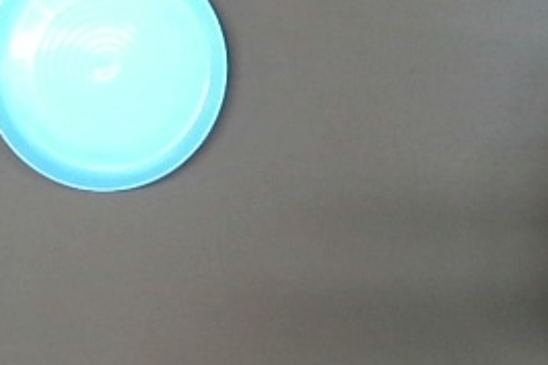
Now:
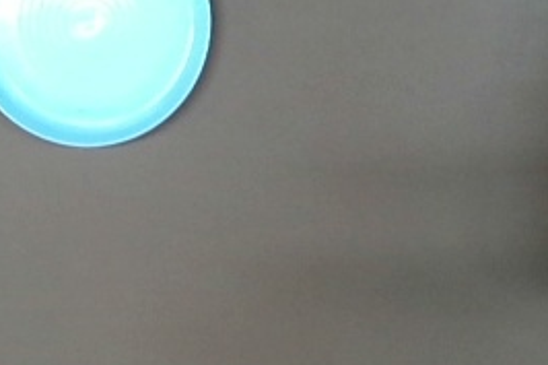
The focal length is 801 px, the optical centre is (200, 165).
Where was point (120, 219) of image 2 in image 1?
[131, 263]
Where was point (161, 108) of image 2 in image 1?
[176, 154]
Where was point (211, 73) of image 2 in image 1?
[225, 121]
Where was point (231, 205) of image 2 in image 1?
[242, 251]
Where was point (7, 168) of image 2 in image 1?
[19, 209]
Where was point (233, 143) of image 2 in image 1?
[246, 190]
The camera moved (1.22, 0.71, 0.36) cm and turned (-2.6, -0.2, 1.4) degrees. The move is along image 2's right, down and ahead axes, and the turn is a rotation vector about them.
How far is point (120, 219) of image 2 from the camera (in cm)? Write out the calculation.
Match in image 1: (131, 263)
Lens distortion: small
Without the rotation = (131, 263) rotated by (2.6, 0.2, -1.4) degrees = (136, 228)
Disparity in x = 136 - 120 = 16 px
Pixels from centre = 136 - 200 = -64 px
Depth = (focal length * move right - pixels from centre * move ahead) / disparity = (801 * 1.22 - (-64) * 0.36) / 16 = (977.22 - (-23.04)) / 16 = 1000.26 / 16 = 62.5 cm
